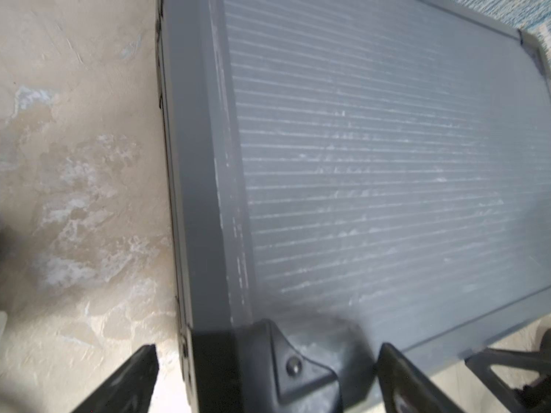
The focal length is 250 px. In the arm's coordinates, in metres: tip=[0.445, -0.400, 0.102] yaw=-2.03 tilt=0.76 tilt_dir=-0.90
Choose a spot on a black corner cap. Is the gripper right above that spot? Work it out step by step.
Black corner cap: pixel (292, 367)
Spot straight below the gripper: (266, 354)
Gap right in the image ≈ 0.000 m
Gap up in the image ≈ 0.002 m
Image right, in the arm's axes = (cos(yaw), sin(yaw)) = (cos(-2.03), sin(-2.03)) = (-0.443, -0.896)
Image up, in the arm's axes = (-sin(yaw), cos(yaw)) = (0.896, -0.443)
Move = gap right × image right + gap up × image up = 0.000 × (-0.443, -0.896) + 0.002 × (0.896, -0.443) = (0.002, -0.001) m
New position = tip + move = (0.445, -0.400) + (0.002, -0.001) = (0.447, -0.401) m
Distance to move = √(0.002² + (-0.001)²) = 0.002 m
Lined up (within 0.02 m)? 0.002 < 0.02, so yes
